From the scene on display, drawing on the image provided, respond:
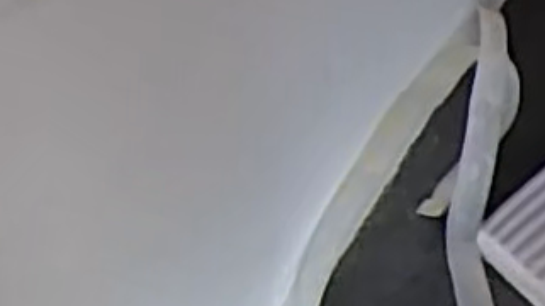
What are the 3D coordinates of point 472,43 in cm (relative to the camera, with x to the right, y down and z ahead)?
(11.0, -6.0, 61.5)

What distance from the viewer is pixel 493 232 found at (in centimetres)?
57.4

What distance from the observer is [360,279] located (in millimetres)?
603

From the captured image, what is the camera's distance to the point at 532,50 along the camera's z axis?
661 mm

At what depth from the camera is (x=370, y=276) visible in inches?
23.71

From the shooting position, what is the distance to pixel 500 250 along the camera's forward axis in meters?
0.569

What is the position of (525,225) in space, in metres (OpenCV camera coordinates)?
(0.129, 0.037, 0.570)

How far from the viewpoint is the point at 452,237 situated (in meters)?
0.595

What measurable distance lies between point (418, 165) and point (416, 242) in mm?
52

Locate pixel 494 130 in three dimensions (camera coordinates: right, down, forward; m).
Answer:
(0.118, -0.012, 0.593)

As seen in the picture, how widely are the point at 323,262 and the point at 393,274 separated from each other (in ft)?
0.218

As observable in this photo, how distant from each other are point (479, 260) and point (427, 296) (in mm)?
34

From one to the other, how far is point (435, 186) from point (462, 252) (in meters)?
0.049

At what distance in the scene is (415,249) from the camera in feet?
1.985

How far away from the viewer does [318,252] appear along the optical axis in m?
0.547

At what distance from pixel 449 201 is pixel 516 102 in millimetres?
71

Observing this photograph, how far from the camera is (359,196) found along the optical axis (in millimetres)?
556
